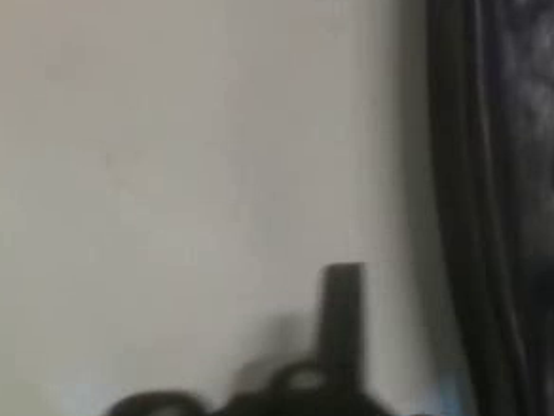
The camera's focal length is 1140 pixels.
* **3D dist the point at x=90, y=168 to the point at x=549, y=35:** 9.1 centimetres
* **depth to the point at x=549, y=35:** 19.6 centimetres
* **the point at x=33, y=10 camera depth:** 23.0 centimetres
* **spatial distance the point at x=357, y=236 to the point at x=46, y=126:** 6.4 centimetres
